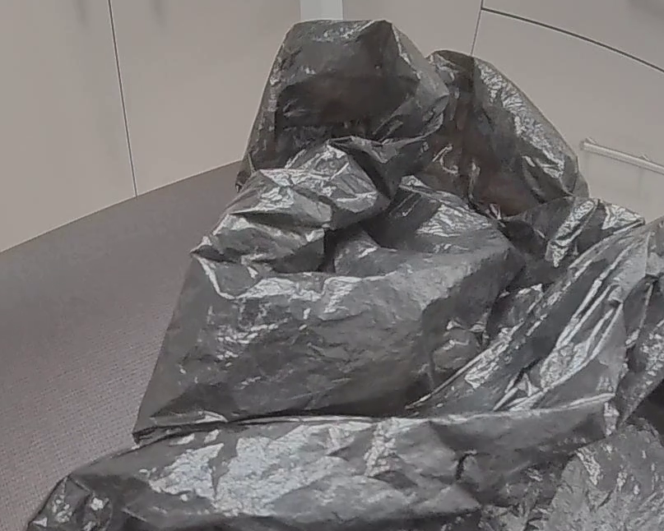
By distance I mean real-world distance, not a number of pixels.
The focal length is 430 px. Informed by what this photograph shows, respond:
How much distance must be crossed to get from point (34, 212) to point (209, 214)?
16.72 inches

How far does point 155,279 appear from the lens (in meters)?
0.205

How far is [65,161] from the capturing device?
0.473 meters

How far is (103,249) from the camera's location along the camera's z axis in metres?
0.218

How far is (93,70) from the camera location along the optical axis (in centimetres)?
41.5

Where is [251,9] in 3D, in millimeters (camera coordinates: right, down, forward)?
(-65, -262, 406)

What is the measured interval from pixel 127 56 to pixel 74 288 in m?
0.336

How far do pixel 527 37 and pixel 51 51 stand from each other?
1.681ft

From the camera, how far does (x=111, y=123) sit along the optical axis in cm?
45.5

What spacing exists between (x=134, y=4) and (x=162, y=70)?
0.253 feet

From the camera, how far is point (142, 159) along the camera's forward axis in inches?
19.29

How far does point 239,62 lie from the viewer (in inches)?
17.22

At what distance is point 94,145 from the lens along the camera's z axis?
467mm

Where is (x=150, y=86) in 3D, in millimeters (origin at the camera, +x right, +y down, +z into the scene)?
(-189, -208, 438)

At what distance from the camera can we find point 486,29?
1.430 ft

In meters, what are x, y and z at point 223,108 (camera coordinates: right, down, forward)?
(-0.114, -0.180, 0.467)
